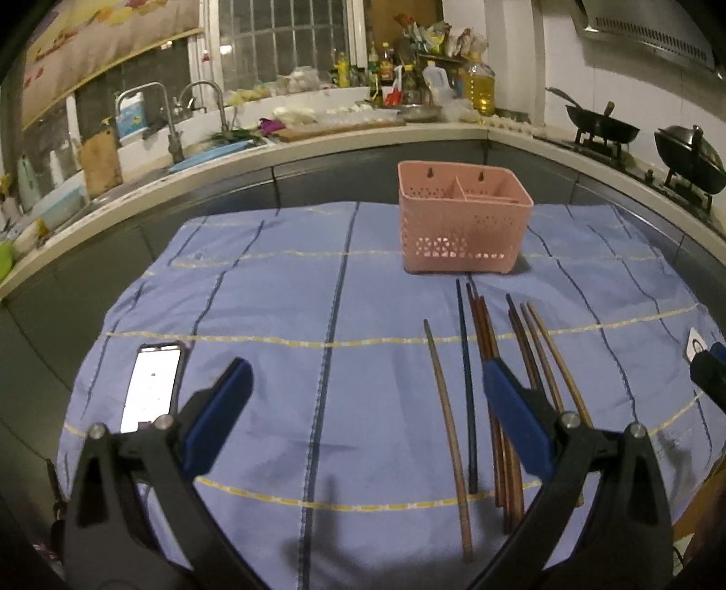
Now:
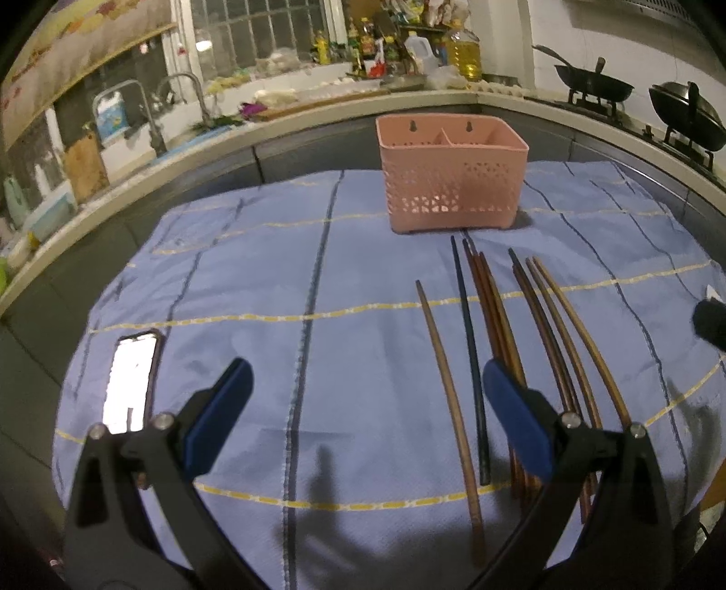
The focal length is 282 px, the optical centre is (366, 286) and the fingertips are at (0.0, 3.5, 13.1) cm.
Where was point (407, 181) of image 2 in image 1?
[422, 228]
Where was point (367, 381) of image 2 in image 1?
[379, 404]
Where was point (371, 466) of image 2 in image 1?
[380, 474]
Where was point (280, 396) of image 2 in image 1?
[302, 412]
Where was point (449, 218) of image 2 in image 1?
[456, 263]
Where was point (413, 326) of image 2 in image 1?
[419, 359]
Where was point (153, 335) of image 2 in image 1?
[177, 347]
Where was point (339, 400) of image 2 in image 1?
[355, 418]
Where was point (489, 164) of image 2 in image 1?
[496, 217]
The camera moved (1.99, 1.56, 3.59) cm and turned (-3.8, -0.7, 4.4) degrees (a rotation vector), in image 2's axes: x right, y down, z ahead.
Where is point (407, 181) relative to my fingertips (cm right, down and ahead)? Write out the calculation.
In image 1: (422, 228)
Lens distortion: too large to triangulate
Depth ≈ 27.1 cm
Right of the camera ≈ 4.1 cm
Down from the camera ≈ -10.6 cm
From the fingertips = (right, down, depth) − fingertips = (4.1, -10.6, 27.1) − (0.0, 3.5, 13.1) = (4.1, -14.1, 14.0) cm
Between the fingers? no
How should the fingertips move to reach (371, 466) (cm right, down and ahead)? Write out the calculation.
In image 1: (380, 474)
Lens distortion: too large to triangulate
Depth ≈ 15.0 cm
Right of the camera ≈ 0.3 cm
Down from the camera ≈ 11.3 cm
From the fingertips = (right, down, depth) − fingertips = (0.3, 11.3, 15.0) − (0.0, 3.5, 13.1) = (0.3, 7.8, 1.9) cm
Between the fingers? no
